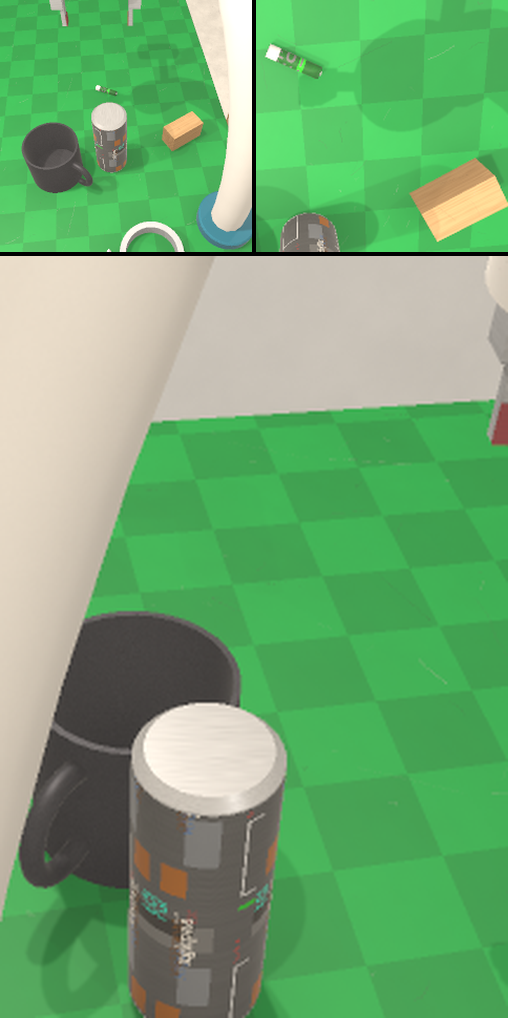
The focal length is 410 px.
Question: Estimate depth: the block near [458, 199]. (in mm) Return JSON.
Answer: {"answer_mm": 351}

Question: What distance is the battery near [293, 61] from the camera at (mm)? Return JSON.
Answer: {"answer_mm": 321}

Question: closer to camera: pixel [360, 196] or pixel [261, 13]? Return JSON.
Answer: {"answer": "pixel [261, 13]"}

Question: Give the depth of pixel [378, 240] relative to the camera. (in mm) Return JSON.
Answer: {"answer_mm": 395}

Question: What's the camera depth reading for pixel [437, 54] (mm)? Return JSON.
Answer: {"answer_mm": 353}

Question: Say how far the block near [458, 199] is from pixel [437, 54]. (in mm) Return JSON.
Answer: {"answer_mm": 118}

